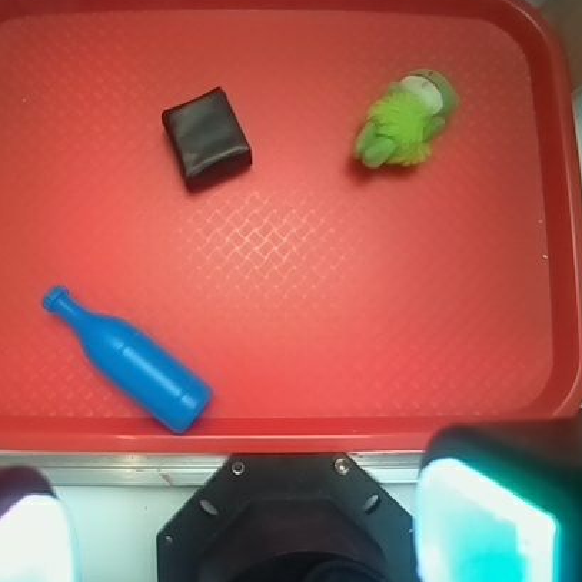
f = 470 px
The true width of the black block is 4.3 centimetres.
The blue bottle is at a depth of 26.6 centimetres.
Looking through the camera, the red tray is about 29.2 centimetres away.
